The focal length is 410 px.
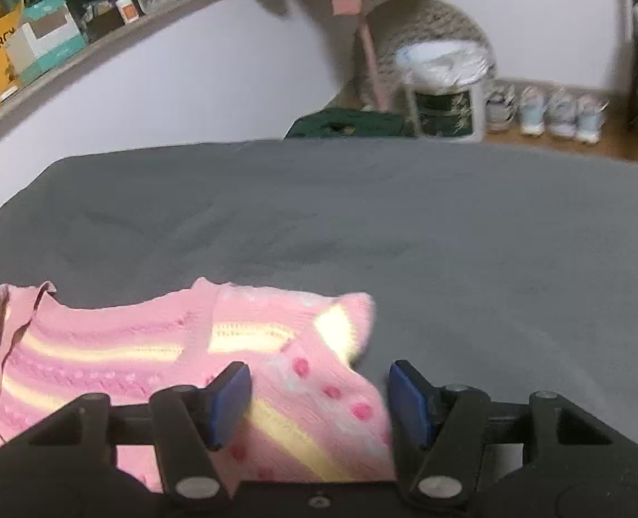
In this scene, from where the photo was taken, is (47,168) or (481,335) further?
(47,168)

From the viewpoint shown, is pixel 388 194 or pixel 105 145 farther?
pixel 105 145

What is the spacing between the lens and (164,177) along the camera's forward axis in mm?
381

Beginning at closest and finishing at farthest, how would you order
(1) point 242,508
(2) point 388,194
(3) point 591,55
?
(1) point 242,508 → (2) point 388,194 → (3) point 591,55

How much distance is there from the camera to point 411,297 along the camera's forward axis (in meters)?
0.197

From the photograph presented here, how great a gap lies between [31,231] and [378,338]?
474mm

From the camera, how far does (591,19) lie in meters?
0.903

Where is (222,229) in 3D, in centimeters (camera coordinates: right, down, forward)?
(-6.8, -2.1, 28.7)

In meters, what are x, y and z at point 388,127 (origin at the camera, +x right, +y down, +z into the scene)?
(0.159, -0.300, 0.900)

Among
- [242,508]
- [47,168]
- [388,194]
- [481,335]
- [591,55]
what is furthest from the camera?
[591,55]

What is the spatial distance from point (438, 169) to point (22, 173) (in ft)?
2.272

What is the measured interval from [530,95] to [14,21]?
147.0 centimetres

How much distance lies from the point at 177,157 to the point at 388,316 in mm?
310

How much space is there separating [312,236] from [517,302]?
0.417 feet

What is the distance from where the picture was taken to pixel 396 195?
252mm

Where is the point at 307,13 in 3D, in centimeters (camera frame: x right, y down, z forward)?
(-3.6, -80.1, 117.4)

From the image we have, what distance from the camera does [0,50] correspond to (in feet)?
2.258

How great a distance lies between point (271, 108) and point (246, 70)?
146mm

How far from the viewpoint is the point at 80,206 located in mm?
422

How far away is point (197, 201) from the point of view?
1.072ft

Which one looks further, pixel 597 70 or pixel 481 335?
pixel 597 70

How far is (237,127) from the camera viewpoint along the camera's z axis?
1.030 metres

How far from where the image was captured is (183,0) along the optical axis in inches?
30.37
